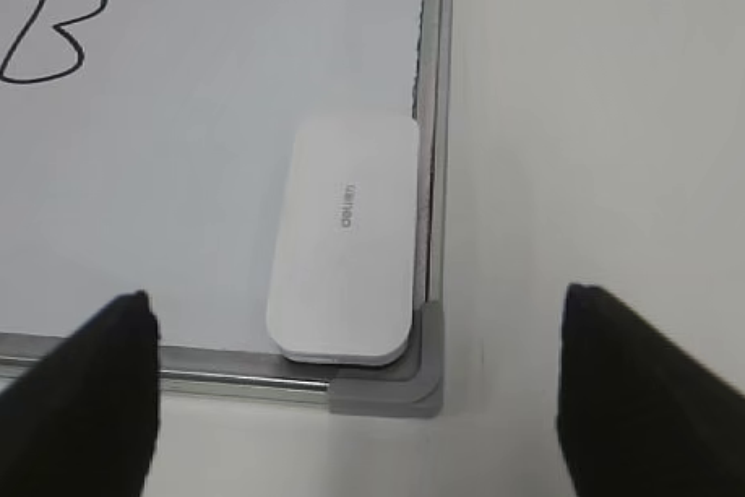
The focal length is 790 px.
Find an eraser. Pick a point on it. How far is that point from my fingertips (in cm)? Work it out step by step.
Where the fingertips would meet: at (356, 345), depth ≈ 12.1 cm
Eraser: at (346, 234), depth ≈ 36.0 cm
Forward = object depth - fingertip depth = 36.0 - 12.1 = 23.9 cm
Right of the fingertips ≈ -0.7 cm
Down from the fingertips ≈ 0.0 cm
Total distance = √(forward² + right² + down²) = √(23.9² + (-0.7)² + 0.0²) = 23.9 cm
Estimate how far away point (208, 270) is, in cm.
36.4
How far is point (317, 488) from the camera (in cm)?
31.0
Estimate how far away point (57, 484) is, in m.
0.08
